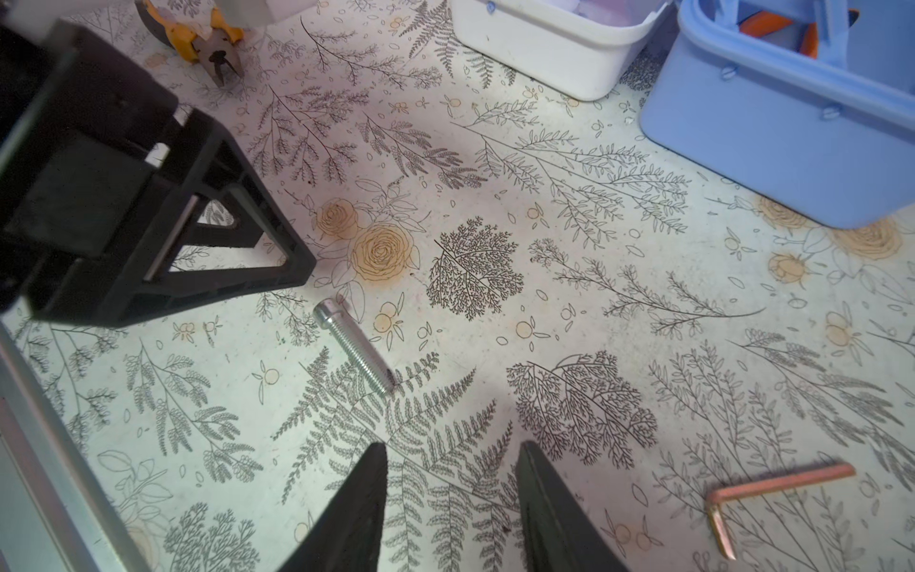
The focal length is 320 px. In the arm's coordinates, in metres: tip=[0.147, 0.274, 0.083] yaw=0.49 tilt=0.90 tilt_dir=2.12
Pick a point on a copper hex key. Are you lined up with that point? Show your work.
Copper hex key: at (772, 483)
Going straight down, the gripper lands at: (459, 451)
Gap right in the image ≈ 0.144 m
Gap up in the image ≈ -0.012 m
Image right, in the arm's axes = (cos(yaw), sin(yaw)) = (cos(0.49), sin(0.49)) = (0.882, 0.471)
Image up, in the arm's axes = (-sin(yaw), cos(yaw)) = (-0.471, 0.882)
Move = gap right · image right + gap up · image up = 0.144 · (0.882, 0.471) + (-0.012) · (-0.471, 0.882) = (0.133, 0.057) m
Goal = tip + move = (0.147, 0.274) + (0.133, 0.057) = (0.280, 0.331) m
Length of the move = √(0.133² + 0.057²) = 0.145 m
Lined up (within 0.02 m)? 0.145 ≥ 0.02, so no
